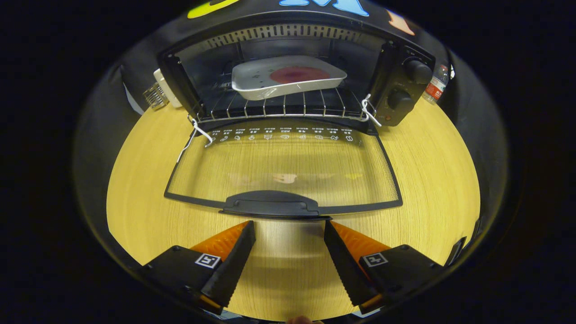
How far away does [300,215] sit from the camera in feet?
0.396

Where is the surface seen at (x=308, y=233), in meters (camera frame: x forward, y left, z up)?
(0.132, -0.017, -0.081)

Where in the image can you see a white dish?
(288, 77)

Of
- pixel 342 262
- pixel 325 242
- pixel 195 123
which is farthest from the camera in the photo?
pixel 195 123

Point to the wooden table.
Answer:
(441, 180)

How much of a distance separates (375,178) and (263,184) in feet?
0.460

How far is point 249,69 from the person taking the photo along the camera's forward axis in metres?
0.193

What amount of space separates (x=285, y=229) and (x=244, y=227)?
0.042m

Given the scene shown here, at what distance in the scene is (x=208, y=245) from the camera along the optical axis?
0.258 ft

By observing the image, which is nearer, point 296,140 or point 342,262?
point 342,262

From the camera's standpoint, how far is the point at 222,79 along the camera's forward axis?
200 mm

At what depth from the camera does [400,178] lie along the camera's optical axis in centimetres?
15.9

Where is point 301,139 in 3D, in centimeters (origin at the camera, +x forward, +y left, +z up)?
(20.4, -1.3, 4.1)

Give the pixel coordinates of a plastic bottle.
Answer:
(436, 86)

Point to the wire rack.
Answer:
(288, 108)

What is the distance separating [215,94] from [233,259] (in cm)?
25.4

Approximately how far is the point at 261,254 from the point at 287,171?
0.383ft

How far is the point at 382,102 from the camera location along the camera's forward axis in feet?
0.481

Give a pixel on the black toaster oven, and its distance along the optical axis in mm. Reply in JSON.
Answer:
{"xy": [400, 90], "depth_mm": 116}

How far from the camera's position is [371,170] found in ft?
0.561

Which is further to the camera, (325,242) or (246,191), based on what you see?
(246,191)

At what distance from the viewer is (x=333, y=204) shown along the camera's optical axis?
14.7 cm
